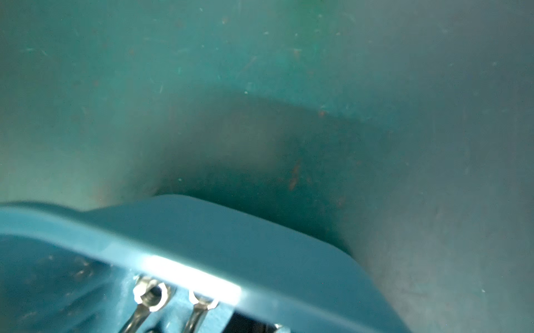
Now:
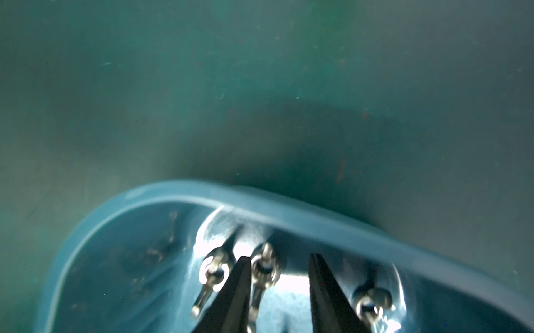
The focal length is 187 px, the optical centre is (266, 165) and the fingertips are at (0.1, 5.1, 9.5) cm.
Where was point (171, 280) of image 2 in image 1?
[102, 300]
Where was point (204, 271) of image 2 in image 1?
[137, 293]
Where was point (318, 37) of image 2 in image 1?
[270, 22]
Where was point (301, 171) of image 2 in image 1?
[250, 177]
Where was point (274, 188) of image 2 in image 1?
[219, 197]
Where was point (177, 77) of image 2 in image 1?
[109, 66]
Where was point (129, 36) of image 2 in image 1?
[54, 17]
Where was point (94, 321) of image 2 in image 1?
out of view
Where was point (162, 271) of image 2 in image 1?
[93, 288]
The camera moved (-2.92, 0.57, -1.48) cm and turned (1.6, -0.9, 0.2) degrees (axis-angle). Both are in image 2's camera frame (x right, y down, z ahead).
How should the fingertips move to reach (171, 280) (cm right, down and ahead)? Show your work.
Same point in image 1: (102, 300)
Lens distortion: small
With the camera's turn undone = (102, 300) rotated by (-1.6, 0.9, -0.2) degrees = (104, 307)
Shift in x = 104 - 171 = -67 px
Pixels from centre = 104 - 266 = -162 px
Depth = (focal length × move right - pixels from centre × move ahead) / shift = (187 × (-2.92) - (-162) × (-1.48)) / (-67) = (-546.04 - 239.76) / (-67) = -785.8 / (-67) = 11.7 cm
Right of the camera ≈ -6.0 cm
Down from the camera ≈ 6.7 cm
From the fingertips = (right, down, depth) - fingertips = (-6.0, 6.7, 11.7) - (0.1, 5.1, 9.5) = (-6.1, 1.6, 2.2) cm
Between the fingers? no
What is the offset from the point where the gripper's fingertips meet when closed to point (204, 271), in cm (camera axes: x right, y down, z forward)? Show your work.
Same point in image 1: (137, 293)
Lens distortion: small
With the camera's turn undone = (137, 293) rotated by (-1.6, 0.9, -0.2) degrees = (139, 300)
Shift in x = 139 - 204 = -65 px
Pixels from centre = 139 - 266 = -127 px
Depth = (focal length × move right - pixels from centre × move ahead) / shift = (187 × (-2.92) - (-127) × (-1.48)) / (-65) = (-546.04 - 187.96) / (-65) = -734 / (-65) = 11.3 cm
Right of the camera ≈ -3.8 cm
Down from the camera ≈ 6.0 cm
From the fingertips = (right, down, depth) - fingertips = (-3.8, 6.0, 11.3) - (0.1, 5.1, 9.5) = (-3.9, 0.9, 1.8) cm
Between the fingers? maybe
